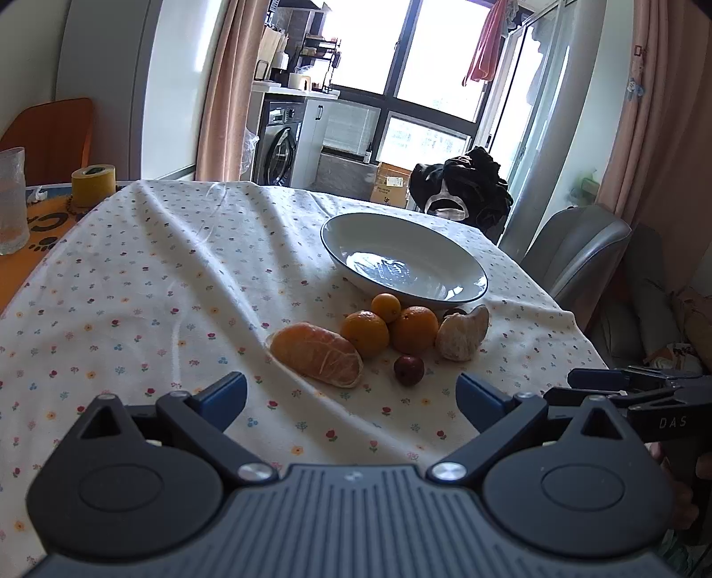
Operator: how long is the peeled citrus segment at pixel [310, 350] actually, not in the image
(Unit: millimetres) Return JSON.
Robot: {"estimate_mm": 75}
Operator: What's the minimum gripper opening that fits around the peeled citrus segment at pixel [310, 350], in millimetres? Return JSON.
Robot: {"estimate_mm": 39}
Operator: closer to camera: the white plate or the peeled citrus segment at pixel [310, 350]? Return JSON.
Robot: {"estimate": "peeled citrus segment"}
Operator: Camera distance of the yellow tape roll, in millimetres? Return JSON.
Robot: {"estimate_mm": 365}
